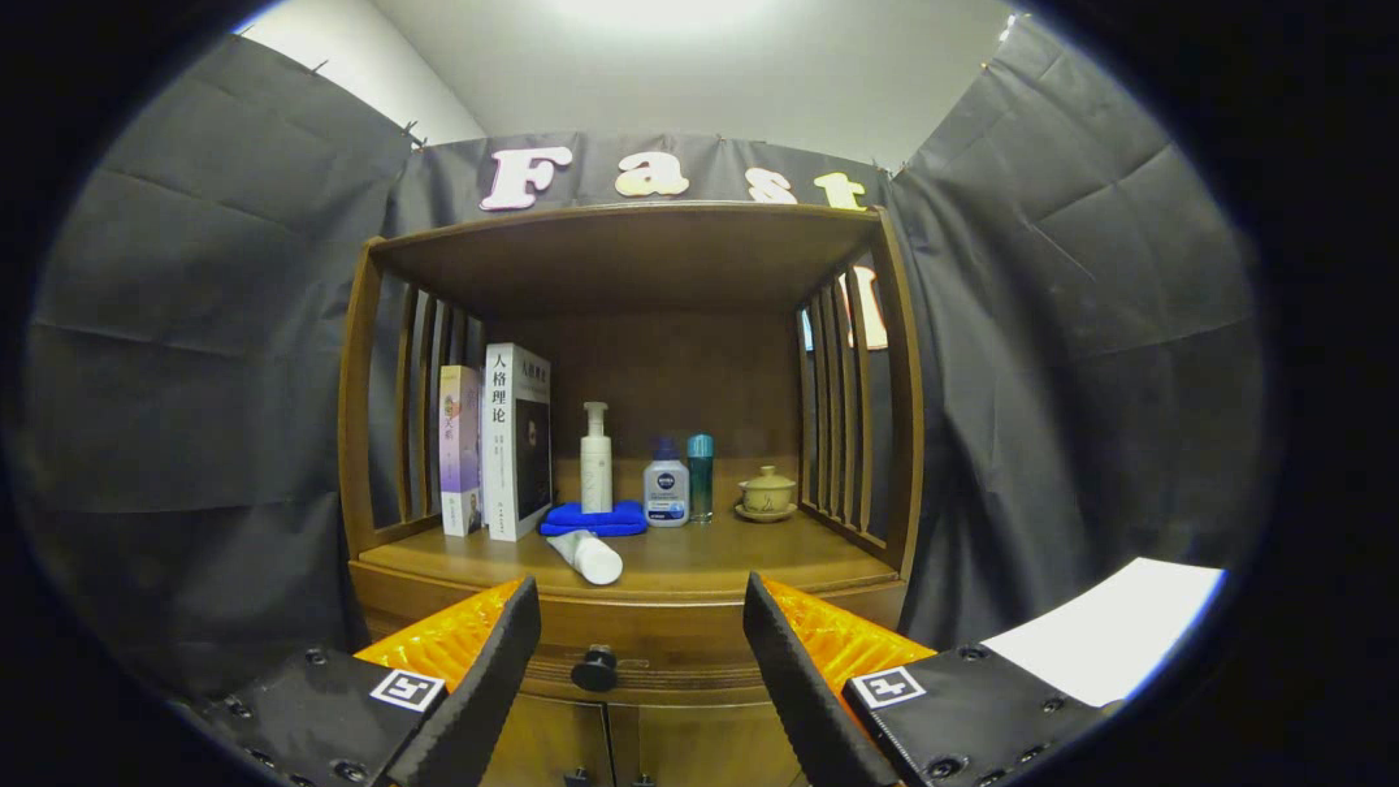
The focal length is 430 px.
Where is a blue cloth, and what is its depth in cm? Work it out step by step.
Position in the image: (618, 523)
Opposite edges: (542, 522), (643, 517)
Size in pixels = sqrt((643 - 542)**2 + (522 - 517)**2) = 101 px
Physical size ~ 13.0 cm
Distance = focal length * physical size / size in pixels = 430 * 13.0 / 101 = 55.3 cm
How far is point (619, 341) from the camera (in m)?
0.70
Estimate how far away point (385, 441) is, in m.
0.90
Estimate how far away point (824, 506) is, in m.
0.55
